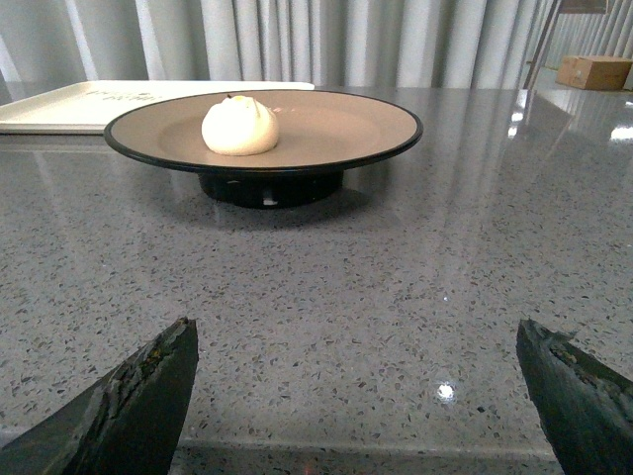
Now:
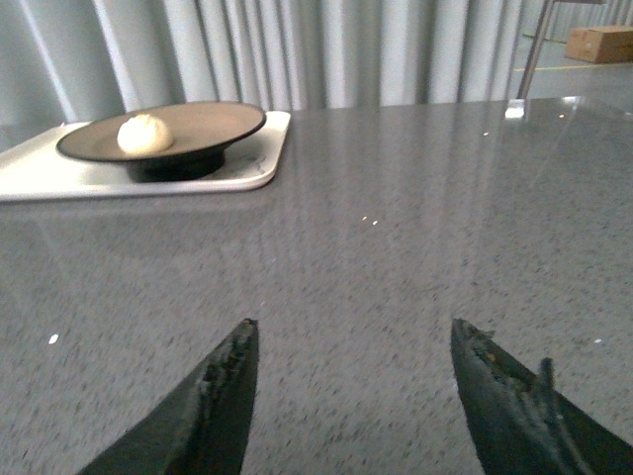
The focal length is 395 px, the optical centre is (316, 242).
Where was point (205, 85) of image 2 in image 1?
[230, 56]
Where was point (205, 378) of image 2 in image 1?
on the gripper
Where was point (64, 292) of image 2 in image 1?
[119, 197]
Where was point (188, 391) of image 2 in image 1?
on the gripper
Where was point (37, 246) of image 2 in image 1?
[82, 166]
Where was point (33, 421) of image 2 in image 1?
[113, 278]
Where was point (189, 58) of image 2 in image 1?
[217, 28]
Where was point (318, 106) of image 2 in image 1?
[337, 82]
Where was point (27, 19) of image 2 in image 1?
out of view
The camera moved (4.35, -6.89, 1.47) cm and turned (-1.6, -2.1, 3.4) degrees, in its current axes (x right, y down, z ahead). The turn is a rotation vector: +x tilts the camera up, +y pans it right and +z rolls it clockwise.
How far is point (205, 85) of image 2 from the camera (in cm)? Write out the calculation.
Same point in image 1: (230, 56)
Lens distortion: small
Corrected for the turn = (230, 56) rotated by (1.6, 2.1, -3.4) degrees = (233, 49)
Shift in y = 49 - 85 = -36 px
Pixels from centre = 49 - 242 = -193 px
Depth = (focal length * move down - pixels from centre * move ahead) / shift = (395 * (-6.89) - (-193) * 1.47) / (-36) = (-2721.55 - (-283.71)) / (-36) = -2437.84 / (-36) = 67.7 cm
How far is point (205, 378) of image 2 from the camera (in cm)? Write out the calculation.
Same point in image 1: it moves with the camera, so can't triangulate
Depth: about 7.4 cm
